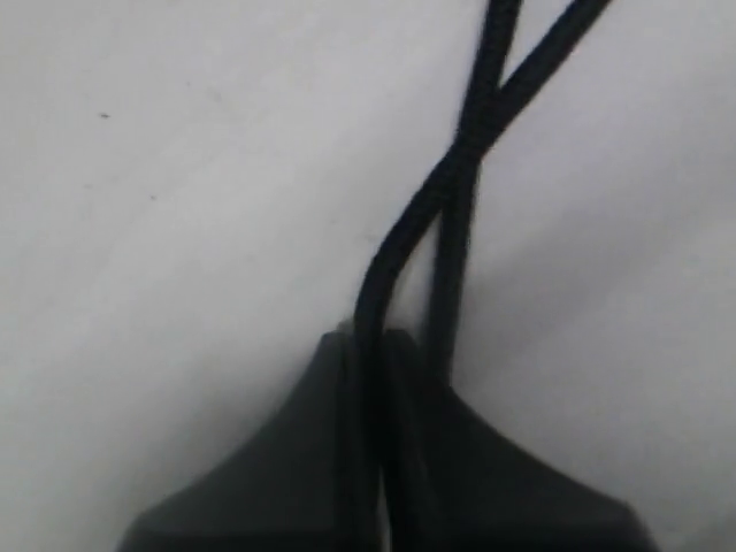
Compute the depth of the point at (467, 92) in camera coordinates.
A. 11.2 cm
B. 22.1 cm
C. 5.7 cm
A
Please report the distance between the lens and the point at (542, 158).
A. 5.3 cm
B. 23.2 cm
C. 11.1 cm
C
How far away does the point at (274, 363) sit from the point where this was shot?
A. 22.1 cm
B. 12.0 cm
B
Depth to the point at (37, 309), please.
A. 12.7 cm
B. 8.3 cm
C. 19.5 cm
A
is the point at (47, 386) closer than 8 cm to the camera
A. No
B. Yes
A
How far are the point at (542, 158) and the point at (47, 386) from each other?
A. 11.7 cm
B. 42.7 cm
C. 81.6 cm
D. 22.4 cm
A
